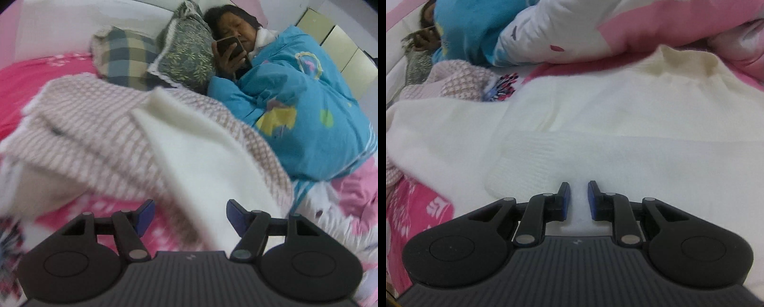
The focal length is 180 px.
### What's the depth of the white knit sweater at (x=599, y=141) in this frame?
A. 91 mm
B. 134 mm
B

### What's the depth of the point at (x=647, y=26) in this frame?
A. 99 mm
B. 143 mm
B

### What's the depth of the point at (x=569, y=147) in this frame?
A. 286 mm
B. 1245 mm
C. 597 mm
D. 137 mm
D

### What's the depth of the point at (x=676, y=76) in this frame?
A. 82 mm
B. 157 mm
B

